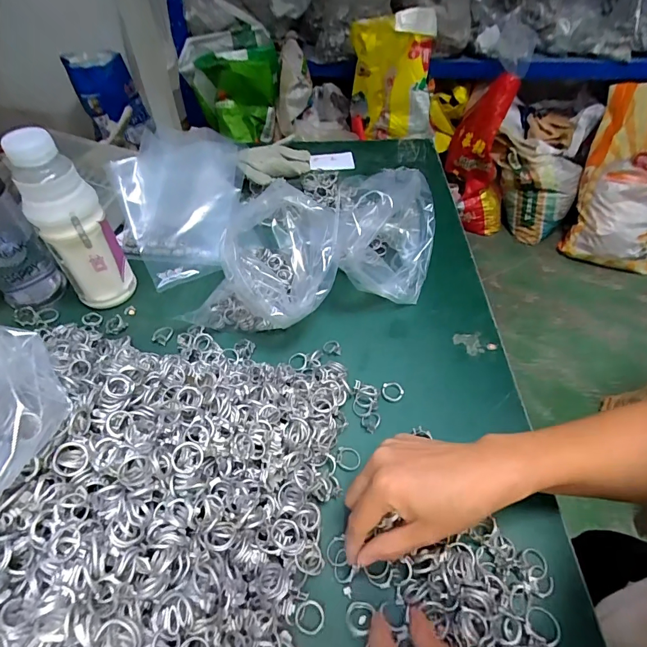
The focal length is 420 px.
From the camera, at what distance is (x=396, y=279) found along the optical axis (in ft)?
1.61

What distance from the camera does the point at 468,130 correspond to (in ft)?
5.09

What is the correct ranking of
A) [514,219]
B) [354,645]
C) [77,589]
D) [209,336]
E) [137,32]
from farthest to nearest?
[514,219] → [137,32] → [209,336] → [354,645] → [77,589]

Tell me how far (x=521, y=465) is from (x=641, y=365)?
1.39m

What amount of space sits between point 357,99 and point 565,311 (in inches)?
42.66

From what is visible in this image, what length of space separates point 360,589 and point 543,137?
1804 mm

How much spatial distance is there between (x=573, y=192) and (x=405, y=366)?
159.4 centimetres

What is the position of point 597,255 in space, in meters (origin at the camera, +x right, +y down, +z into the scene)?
(1.078, -0.266, 1.633)

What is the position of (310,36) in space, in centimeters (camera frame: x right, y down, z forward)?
(-4.8, -104.7, 151.8)

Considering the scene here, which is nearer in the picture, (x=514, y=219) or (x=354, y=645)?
(x=354, y=645)

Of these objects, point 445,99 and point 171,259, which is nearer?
point 171,259

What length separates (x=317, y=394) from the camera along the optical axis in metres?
0.39

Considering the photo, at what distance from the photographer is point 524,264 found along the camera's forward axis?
5.509ft

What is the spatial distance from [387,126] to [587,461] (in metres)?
1.47

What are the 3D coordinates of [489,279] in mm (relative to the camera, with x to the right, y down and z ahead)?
(639, -170, 1601)

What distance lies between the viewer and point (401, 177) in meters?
0.46

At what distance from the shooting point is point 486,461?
277mm

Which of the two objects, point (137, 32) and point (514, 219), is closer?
point (137, 32)

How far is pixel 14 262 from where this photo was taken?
17.82 inches

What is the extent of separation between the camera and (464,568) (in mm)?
311

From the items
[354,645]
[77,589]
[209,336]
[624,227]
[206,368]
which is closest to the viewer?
[77,589]

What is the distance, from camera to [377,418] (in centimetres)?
40.0

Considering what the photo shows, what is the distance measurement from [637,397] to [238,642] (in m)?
1.21
